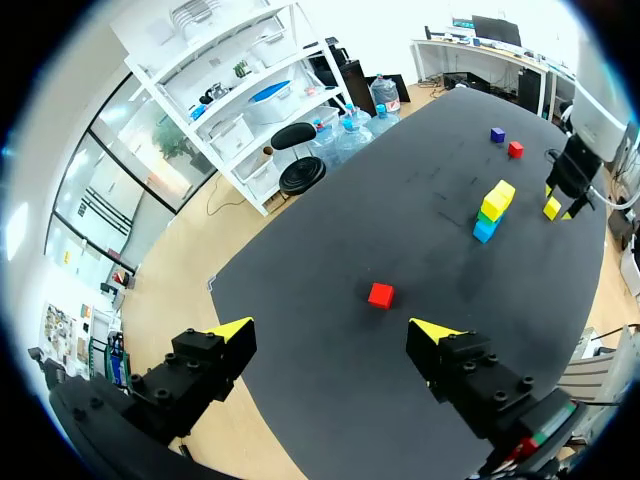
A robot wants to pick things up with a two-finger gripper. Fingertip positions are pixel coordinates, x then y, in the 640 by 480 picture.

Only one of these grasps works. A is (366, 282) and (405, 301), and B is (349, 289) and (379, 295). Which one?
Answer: A

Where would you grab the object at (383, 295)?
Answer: [[367, 294], [398, 302]]

